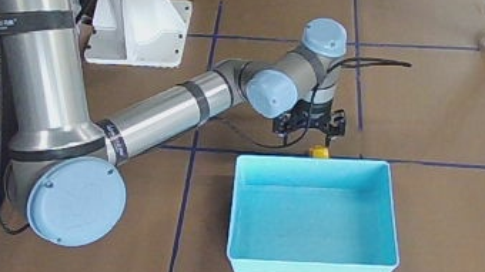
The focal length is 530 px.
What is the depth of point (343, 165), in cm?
112.9
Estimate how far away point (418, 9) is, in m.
1.56
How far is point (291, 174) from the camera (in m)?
1.17
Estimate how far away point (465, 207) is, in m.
1.16
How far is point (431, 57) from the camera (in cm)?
144.2
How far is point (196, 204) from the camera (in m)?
1.16
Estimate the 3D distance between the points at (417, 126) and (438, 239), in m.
0.32
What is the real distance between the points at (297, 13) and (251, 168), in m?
0.61
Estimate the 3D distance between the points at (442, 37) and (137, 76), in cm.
85.4
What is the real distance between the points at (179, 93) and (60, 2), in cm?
30.3
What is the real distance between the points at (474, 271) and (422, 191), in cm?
20.6
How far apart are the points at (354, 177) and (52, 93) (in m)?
0.71
